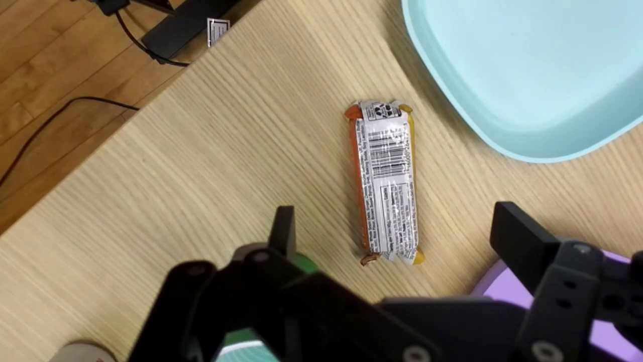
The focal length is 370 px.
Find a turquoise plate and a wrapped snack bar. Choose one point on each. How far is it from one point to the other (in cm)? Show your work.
Turquoise plate: pixel (528, 66), depth ~ 25.2 cm
Wrapped snack bar: pixel (390, 186), depth ~ 25.1 cm
Gap across the image ~ 12.6 cm
Depth gap = 25.2 - 25.1 = 0.1 cm
Total distance = sqrt(gap across the image**2 + depth gap**2) = sqrt(12.6**2 + 0.1**2) = 12.6 cm
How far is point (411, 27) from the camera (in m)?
0.219
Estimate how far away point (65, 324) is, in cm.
31.1
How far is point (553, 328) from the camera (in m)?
0.075
